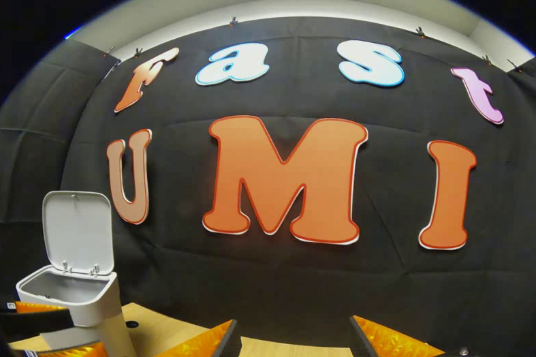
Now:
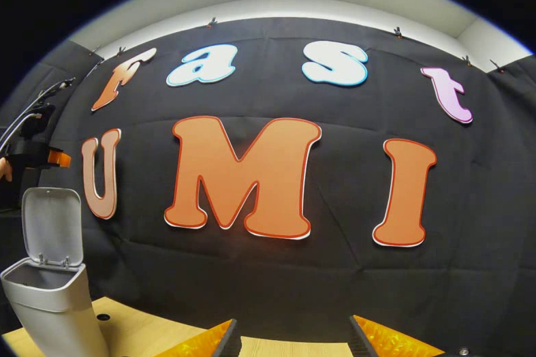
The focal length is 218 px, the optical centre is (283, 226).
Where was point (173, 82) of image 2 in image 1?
[203, 81]
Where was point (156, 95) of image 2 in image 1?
[186, 94]
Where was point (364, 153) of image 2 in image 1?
[408, 155]
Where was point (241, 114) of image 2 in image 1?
[281, 114]
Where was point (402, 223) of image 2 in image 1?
[447, 225]
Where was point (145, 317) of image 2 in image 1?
[176, 324]
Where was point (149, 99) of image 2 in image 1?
[178, 99]
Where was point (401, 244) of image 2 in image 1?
[445, 247]
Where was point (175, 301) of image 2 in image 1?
[211, 308]
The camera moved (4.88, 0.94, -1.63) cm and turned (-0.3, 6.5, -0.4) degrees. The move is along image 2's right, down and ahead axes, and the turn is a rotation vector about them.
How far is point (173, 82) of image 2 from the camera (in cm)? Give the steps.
In image 1: (203, 81)
Lens distortion: too large to triangulate
Depth by eye ~ 47.2 cm
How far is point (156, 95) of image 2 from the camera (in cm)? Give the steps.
In image 1: (186, 94)
Lens distortion: too large to triangulate
Depth by eye ~ 47.1 cm
